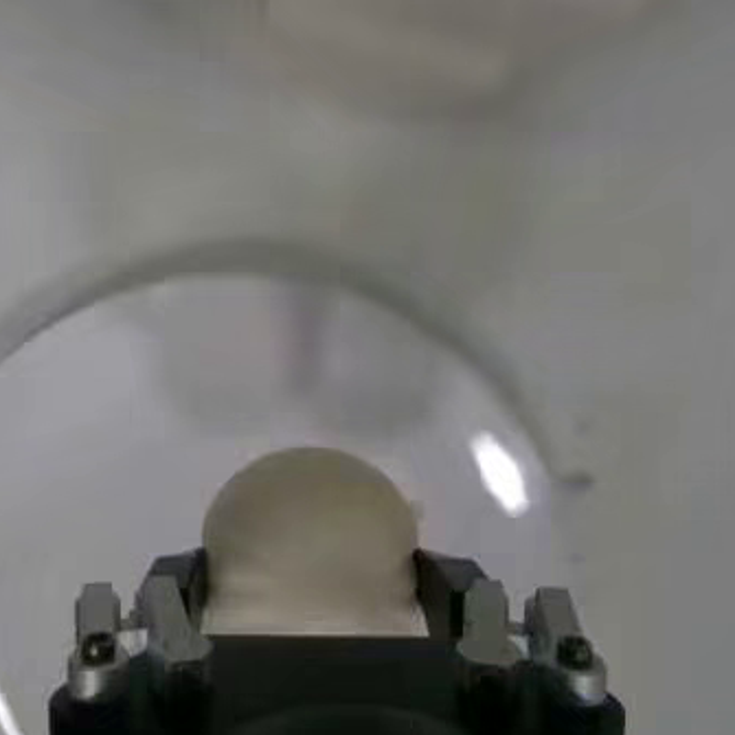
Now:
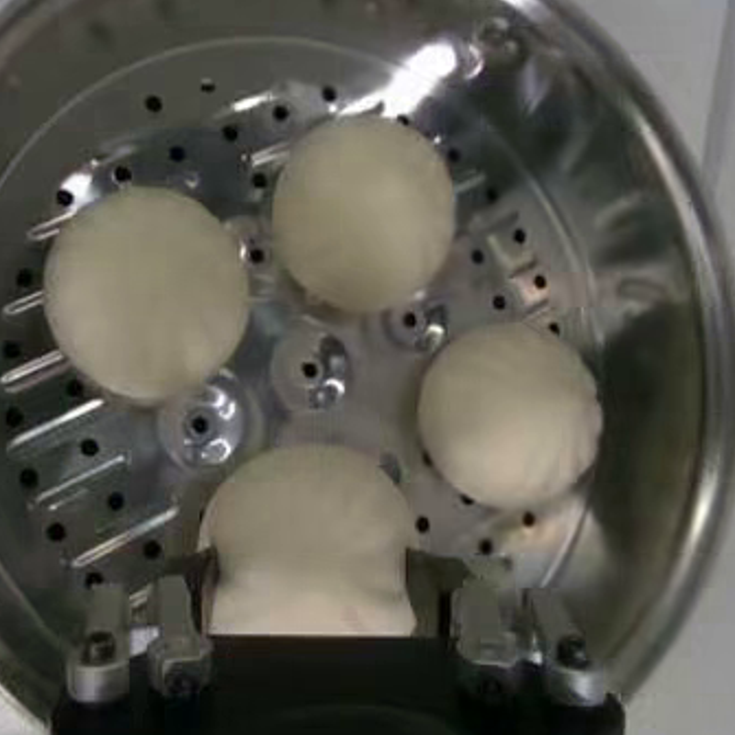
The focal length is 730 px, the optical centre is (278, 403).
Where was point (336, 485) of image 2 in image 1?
moved
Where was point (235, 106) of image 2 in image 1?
out of view
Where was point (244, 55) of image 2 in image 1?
out of view
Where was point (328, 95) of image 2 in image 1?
out of view
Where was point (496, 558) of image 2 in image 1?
out of view
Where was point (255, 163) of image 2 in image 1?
out of view
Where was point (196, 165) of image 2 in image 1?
out of view
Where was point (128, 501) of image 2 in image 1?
out of view
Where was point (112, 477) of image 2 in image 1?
out of view
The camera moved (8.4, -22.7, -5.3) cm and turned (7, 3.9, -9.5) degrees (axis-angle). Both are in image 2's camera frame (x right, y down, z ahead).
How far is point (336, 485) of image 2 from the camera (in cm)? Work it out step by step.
In image 1: it moved, so can't triangulate
Estimated depth ≈ 24.7 cm
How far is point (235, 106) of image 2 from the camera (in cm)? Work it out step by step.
In image 1: out of view, so can't triangulate
Estimated depth ≈ 30.2 cm
